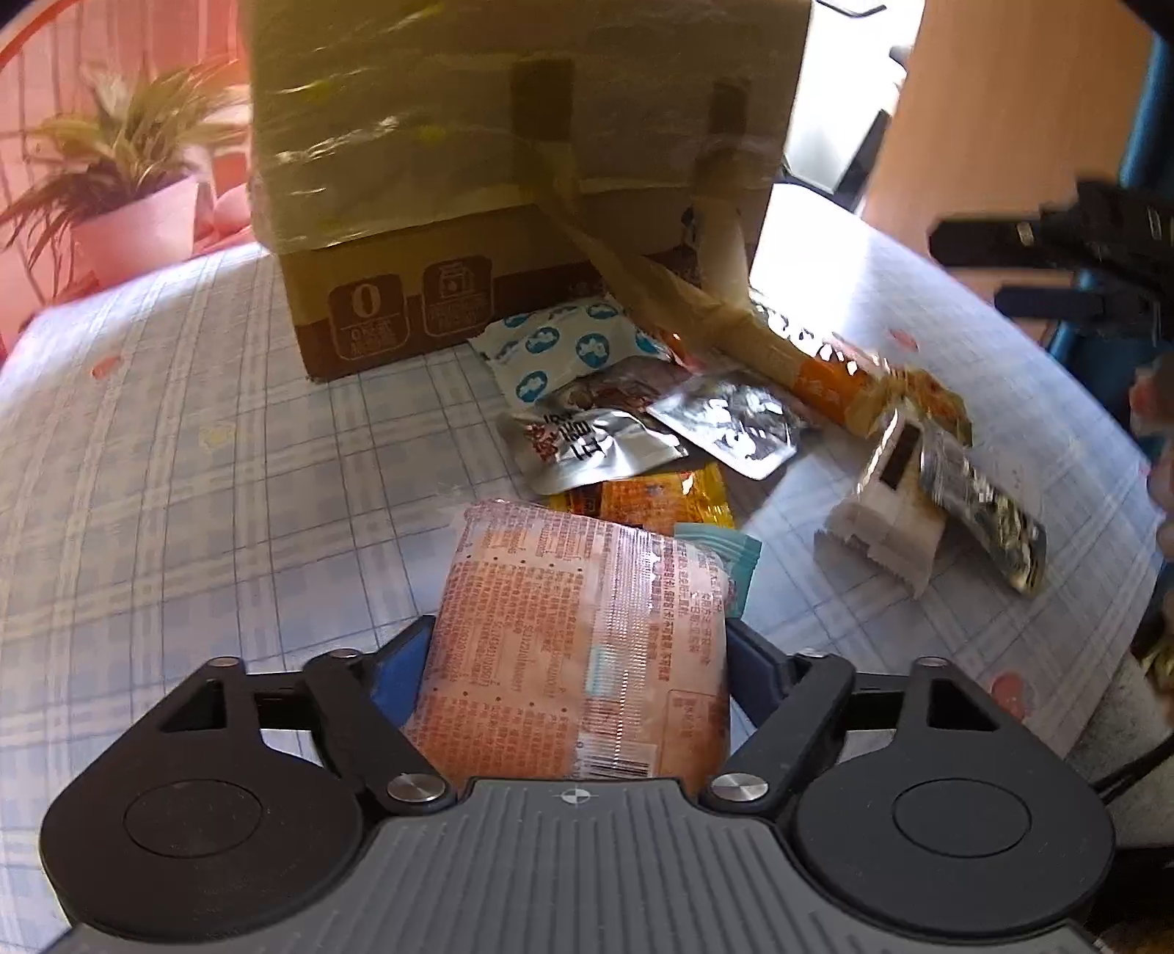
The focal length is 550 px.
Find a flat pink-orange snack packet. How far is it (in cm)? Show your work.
Position in the image: (580, 602)
Edge pixels: (432, 640), (724, 650)
Size in pixels = √((724 - 432)² + (650 - 640)²) = 292 px
Real size ≈ 6.7 cm
Depth = focal length · real size / size in pixels = 550 · 6.7 / 292 = 12.6 cm
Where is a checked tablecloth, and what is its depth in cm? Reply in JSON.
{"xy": [184, 478], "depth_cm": 20.8}
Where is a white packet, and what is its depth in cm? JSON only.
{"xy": [881, 522], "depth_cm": 20.3}
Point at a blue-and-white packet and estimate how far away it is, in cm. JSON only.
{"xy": [566, 353], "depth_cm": 24.0}
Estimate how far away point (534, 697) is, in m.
0.110
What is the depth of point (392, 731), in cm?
7.2
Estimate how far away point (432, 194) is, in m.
0.204
